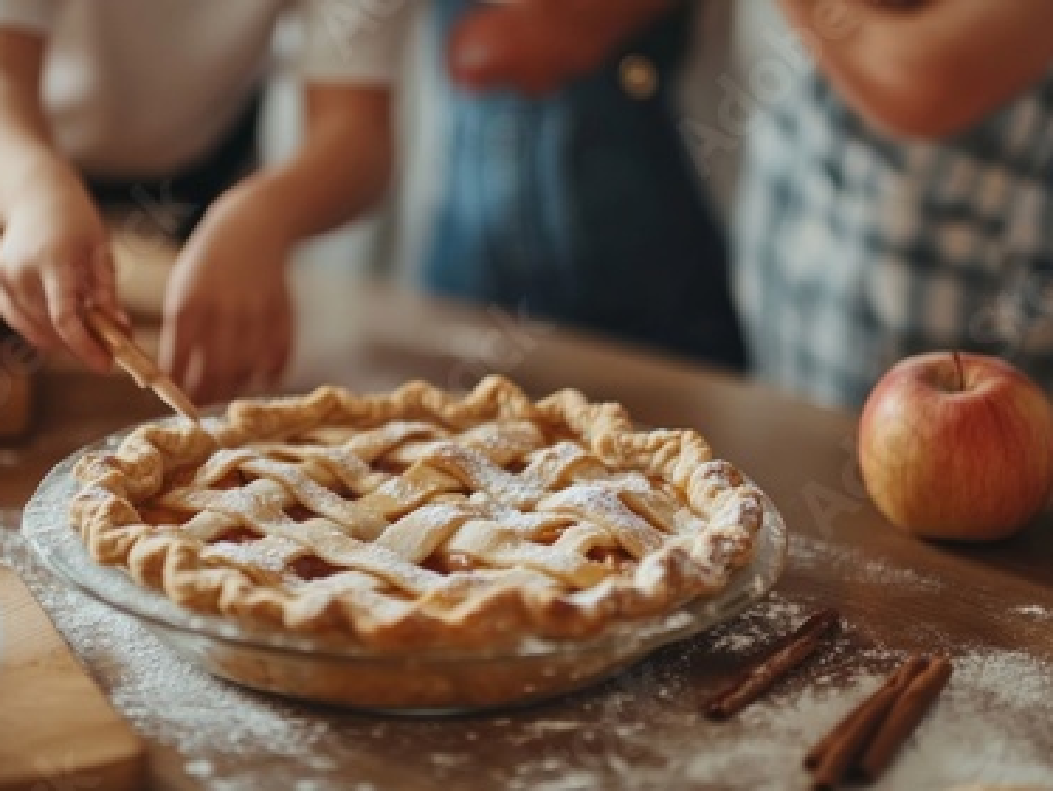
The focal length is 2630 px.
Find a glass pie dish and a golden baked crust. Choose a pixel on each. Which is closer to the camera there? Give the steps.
Glass pie dish: at (384, 665), depth ≈ 80.5 cm
Golden baked crust: at (420, 513), depth ≈ 89.8 cm
Compare the depths: 80.5 < 89.8
Closer to the camera: glass pie dish
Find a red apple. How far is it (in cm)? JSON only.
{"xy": [958, 446], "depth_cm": 97.5}
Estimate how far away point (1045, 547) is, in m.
1.004
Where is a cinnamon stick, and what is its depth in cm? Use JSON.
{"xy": [857, 727], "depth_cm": 82.8}
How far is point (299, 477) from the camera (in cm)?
93.2
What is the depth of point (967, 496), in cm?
98.2
